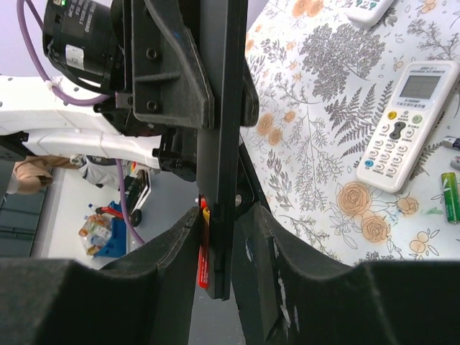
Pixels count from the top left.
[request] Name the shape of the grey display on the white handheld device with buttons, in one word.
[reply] Rectangular
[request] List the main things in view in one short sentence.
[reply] There is a white device with a screen and buttons, a green cylindrical object, a patterned tablecloth, black gripper fingers, a robot arm and a purple cable.
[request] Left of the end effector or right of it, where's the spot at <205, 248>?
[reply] Left.
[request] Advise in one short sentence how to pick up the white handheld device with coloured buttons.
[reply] Grip it gently across its narrow sides, avoiding pressure on the screen and buttons.
